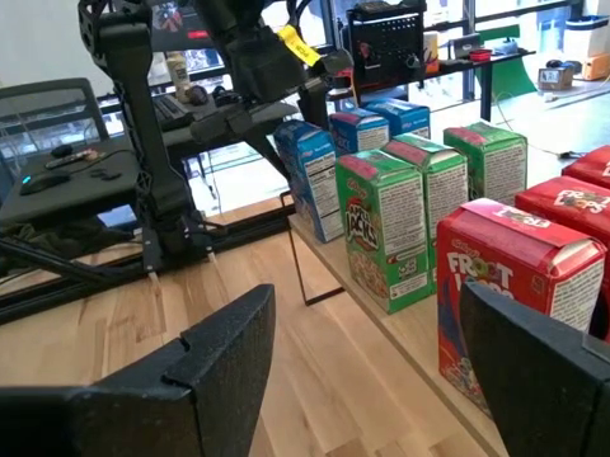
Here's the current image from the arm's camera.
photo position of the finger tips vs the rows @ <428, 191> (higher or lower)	Lower
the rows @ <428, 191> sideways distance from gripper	Right by 62 mm
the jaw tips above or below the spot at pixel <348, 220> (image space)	Below
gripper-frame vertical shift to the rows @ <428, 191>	Down by 28 mm
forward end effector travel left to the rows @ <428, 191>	212 mm
